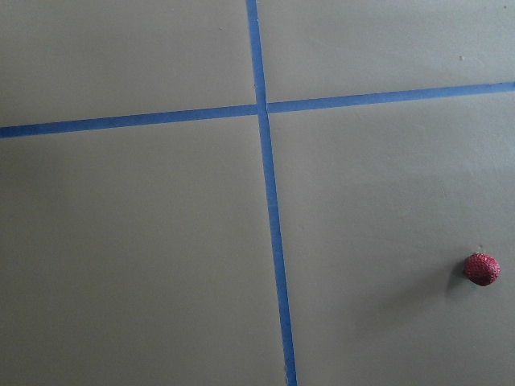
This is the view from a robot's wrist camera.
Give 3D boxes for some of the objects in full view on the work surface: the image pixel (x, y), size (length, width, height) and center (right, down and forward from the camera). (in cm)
red raspberry: [482, 269]; [2.9, 2.4, 3.1]; [21.2, 7.2, 36.0] cm

